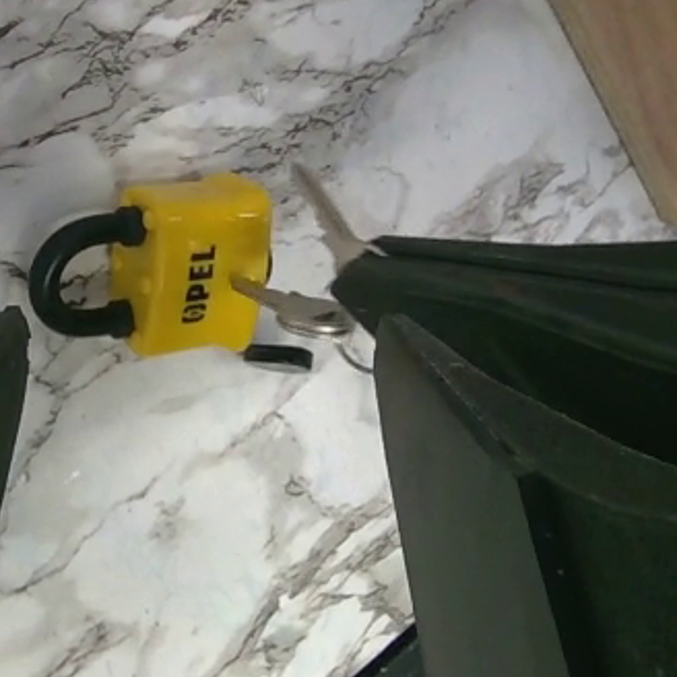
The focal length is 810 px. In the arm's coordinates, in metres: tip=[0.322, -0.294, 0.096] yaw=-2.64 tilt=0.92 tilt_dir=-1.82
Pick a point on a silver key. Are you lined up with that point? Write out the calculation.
Silver key: pixel (310, 316)
Spot straight below the gripper: (28, 260)
Gap right in the image ≈ 0.051 m
Gap up in the image ≈ -0.014 m
Image right, in the arm's axes = (cos(yaw), sin(yaw)) = (cos(-2.64), sin(-2.64)) = (-0.877, -0.481)
Image up, in the arm's axes = (-sin(yaw), cos(yaw)) = (0.481, -0.877)
Move = gap right × image right + gap up × image up = 0.051 × (-0.877, -0.481) + (-0.014) × (0.481, -0.877) = (-0.051, -0.012) m
Goal = tip + move = (0.322, -0.294) + (-0.051, -0.012) = (0.271, -0.306) m
Distance to move = √((-0.051)² + (-0.012)²) = 0.052 m
Lined up (within 0.02 m)? 0.052 ≥ 0.02, so no
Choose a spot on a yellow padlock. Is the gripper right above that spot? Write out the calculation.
Yellow padlock: pixel (178, 238)
Spot straight below the gripper: (28, 260)
Gap right in the image ≈ 0.034 m
Gap up in the image ≈ 0.003 m
Image right, in the arm's axes = (cos(yaw), sin(yaw)) = (cos(-2.64), sin(-2.64)) = (-0.877, -0.481)
Image up, in the arm's axes = (-sin(yaw), cos(yaw)) = (0.481, -0.877)
Move = gap right × image right + gap up × image up = 0.034 × (-0.877, -0.481) + 0.003 × (0.481, -0.877) = (-0.028, -0.019) m
Goal = tip + move = (0.322, -0.294) + (-0.028, -0.019) = (0.294, -0.313) m
Distance to move = √((-0.028)² + (-0.019)²) = 0.034 m
Lined up (within 0.02 m)? 0.034 ≥ 0.02, so no
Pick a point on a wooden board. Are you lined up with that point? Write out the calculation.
Wooden board: pixel (669, 25)
Spot straight below the gripper: (28, 260)
Gap right in the image ≈ 0.353 m
Gap up in the image ≈ 0.056 m
Image right, in the arm's axes = (cos(yaw), sin(yaw)) = (cos(-2.64), sin(-2.64)) = (-0.877, -0.481)
Image up, in the arm's axes = (-sin(yaw), cos(yaw)) = (0.481, -0.877)
Move = gap right × image right + gap up × image up = 0.353 × (-0.877, -0.481) + 0.056 × (0.481, -0.877) = (-0.283, -0.219) m
Goal = tip + move = (0.322, -0.294) + (-0.283, -0.219) = (0.039, -0.513) m
Distance to move = √((-0.283)² + (-0.219)²) = 0.358 m
Lined up (within 0.02 m)? 0.358 ≥ 0.02, so no
